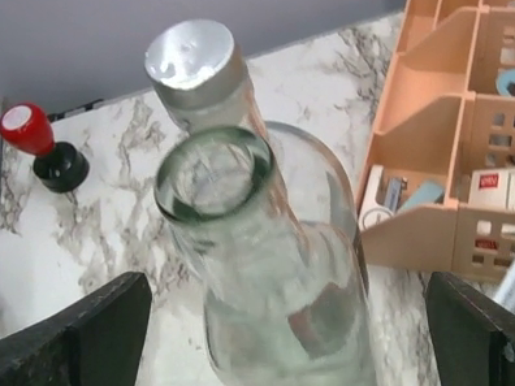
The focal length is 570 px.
- Order the bottle at pixel (271,257) and the red-topped stopper at pixel (25,130) by distance to the camera: which is closest?
- The bottle.
- Am I right that the red-topped stopper at pixel (25,130) is wider than 0.9 inches?
- Yes.
